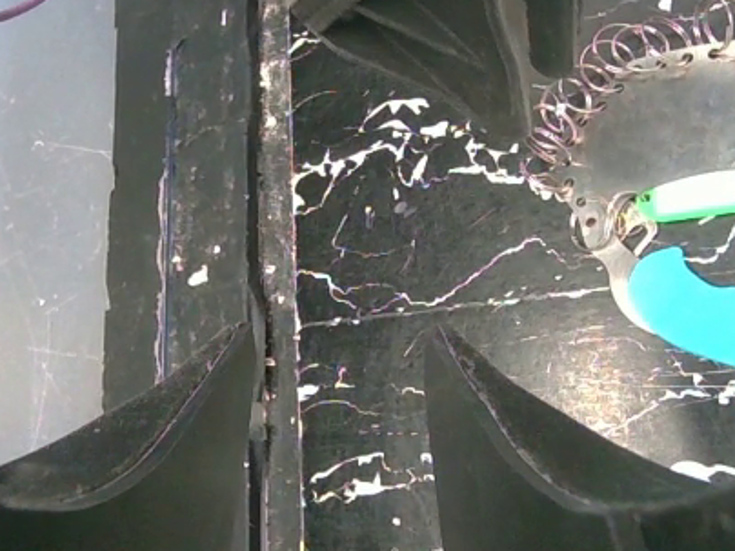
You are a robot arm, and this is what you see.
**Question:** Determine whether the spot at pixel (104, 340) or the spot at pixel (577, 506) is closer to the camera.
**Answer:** the spot at pixel (577, 506)

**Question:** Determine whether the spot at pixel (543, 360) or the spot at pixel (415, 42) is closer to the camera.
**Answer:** the spot at pixel (415, 42)

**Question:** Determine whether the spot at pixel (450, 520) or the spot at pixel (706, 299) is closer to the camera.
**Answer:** the spot at pixel (450, 520)

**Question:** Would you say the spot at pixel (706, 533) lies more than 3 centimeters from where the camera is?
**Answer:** yes

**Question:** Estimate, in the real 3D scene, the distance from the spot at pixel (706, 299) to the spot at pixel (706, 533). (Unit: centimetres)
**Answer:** 24.8 centimeters

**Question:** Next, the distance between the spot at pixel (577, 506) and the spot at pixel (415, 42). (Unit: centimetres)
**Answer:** 18.3 centimeters

